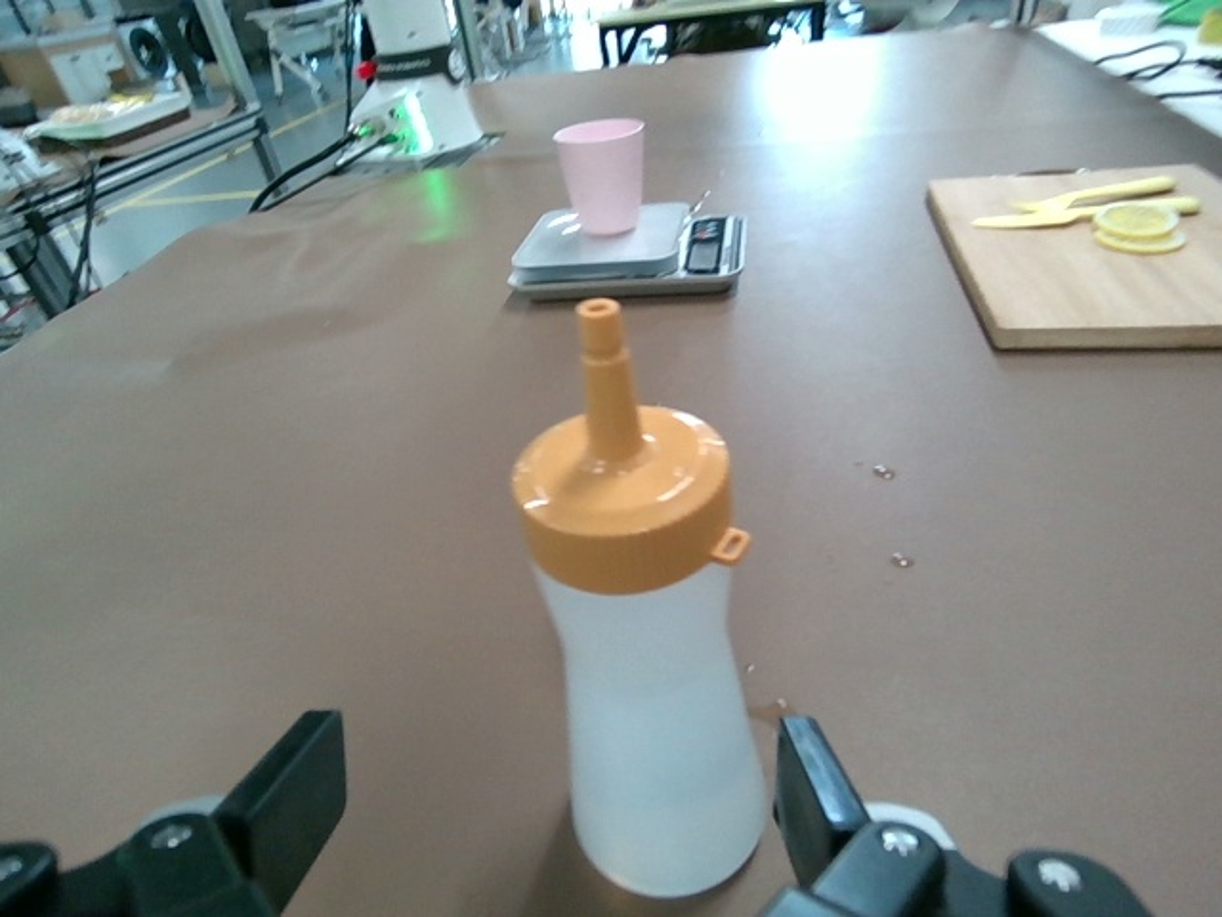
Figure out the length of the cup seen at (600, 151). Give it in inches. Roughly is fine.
4
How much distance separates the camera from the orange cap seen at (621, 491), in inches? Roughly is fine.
7
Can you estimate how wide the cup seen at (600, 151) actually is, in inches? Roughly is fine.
3
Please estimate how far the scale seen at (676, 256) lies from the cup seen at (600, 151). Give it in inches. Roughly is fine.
4
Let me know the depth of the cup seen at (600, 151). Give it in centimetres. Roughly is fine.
60
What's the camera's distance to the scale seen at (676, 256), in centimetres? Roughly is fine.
62
